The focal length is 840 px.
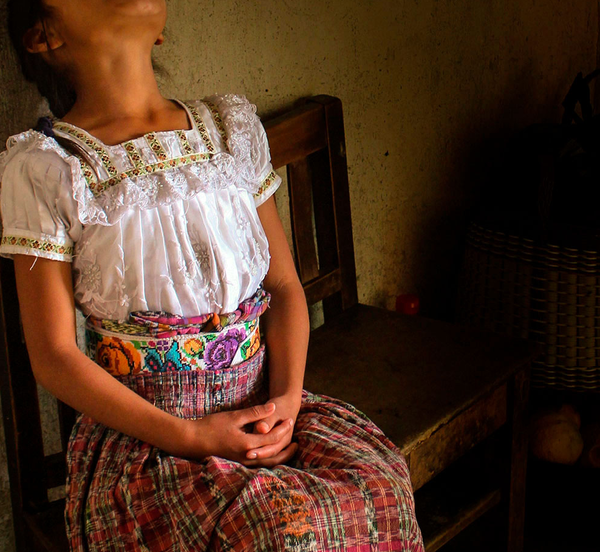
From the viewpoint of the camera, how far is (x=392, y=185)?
87.1 inches

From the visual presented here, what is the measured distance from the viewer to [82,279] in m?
1.30

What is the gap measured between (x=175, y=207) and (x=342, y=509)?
0.52 m

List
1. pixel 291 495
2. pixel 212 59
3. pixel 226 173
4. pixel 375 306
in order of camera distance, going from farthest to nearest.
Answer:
1. pixel 375 306
2. pixel 212 59
3. pixel 226 173
4. pixel 291 495

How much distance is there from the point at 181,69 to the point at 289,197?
0.37 meters

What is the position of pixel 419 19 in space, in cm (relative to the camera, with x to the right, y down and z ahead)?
(31, -66, 217)

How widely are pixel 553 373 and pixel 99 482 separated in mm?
1308

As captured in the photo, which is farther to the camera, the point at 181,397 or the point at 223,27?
the point at 223,27

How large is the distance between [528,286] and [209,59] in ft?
3.22

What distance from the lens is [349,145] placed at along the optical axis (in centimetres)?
208

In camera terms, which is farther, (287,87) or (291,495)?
(287,87)

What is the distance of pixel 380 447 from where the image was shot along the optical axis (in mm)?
1361

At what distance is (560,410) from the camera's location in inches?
83.0

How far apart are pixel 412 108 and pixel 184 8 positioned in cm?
74

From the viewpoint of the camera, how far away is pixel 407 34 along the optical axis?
2.15 m

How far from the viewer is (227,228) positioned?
1.37 meters

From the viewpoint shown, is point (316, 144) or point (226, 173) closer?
point (226, 173)

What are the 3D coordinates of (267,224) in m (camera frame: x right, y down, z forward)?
(-0.06, -0.09, 1.54)

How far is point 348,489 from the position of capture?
3.89 feet

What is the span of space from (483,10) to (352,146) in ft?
2.03

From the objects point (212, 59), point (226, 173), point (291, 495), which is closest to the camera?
point (291, 495)

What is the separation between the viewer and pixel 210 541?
44.9 inches

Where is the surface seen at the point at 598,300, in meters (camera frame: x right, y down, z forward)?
(0.75, 0.06, 2.06)
